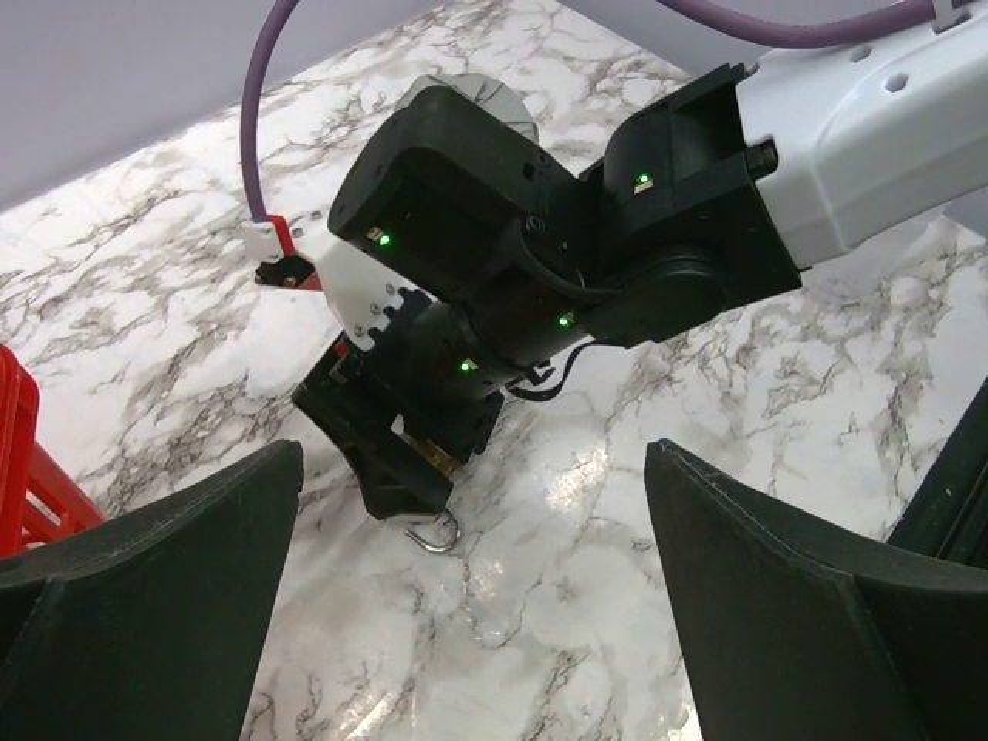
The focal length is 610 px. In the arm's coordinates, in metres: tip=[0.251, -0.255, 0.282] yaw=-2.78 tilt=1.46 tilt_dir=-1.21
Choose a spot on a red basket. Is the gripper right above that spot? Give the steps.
Red basket: at (64, 510)
Spot straight below the gripper: (466, 646)
Error right in the picture ≈ -0.158 m
Error up in the picture ≈ 0.018 m
Picture right, in the arm's axes = (cos(yaw), sin(yaw)) = (cos(-2.78), sin(-2.78)) = (-0.935, -0.354)
Picture up, in the arm's axes = (-sin(yaw), cos(yaw)) = (0.354, -0.935)
Move = error right · picture right + error up · picture up = -0.158 · (-0.935, -0.354) + 0.018 · (0.354, -0.935) = (0.154, 0.039) m
Goal = tip + move = (0.251, -0.255) + (0.154, 0.039) = (0.405, -0.216) m
Distance to move = √(0.154² + 0.039²) = 0.159 m
Lined up (within 0.02 m)? 0.159 ≥ 0.02, so no
